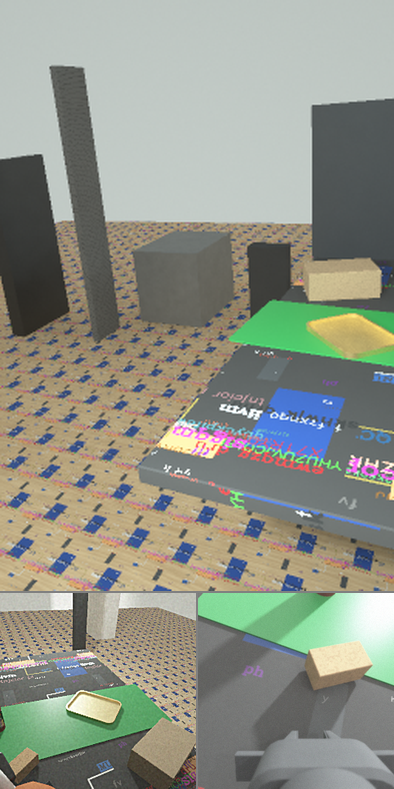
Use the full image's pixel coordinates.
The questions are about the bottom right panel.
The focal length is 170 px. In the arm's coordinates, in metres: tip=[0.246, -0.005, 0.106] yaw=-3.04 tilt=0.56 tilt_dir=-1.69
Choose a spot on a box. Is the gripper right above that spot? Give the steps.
Box: pixel (337, 664)
Where the gripper would land: (307, 737)
Gap right in the image ≈ 0.028 m
Gap up in the image ≈ 0.069 m
Image right, in the arm's axes = (cos(yaw), sin(yaw)) = (cos(-3.04), sin(-3.04)) = (-0.995, -0.101)
Image up, in the arm's axes = (-sin(yaw), cos(yaw)) = (0.101, -0.995)
Move = gap right × image right + gap up × image up = 0.028 × (-0.995, -0.101) + 0.069 × (0.101, -0.995) = (-0.021, -0.071) m
Target = tip + move = (0.246, -0.005) + (-0.021, -0.071) = (0.225, -0.076) m
Length of the move = √((-0.021)² + (-0.071)²) = 0.074 m
Lined up (within 0.02 m)? 0.074 ≥ 0.02, so no
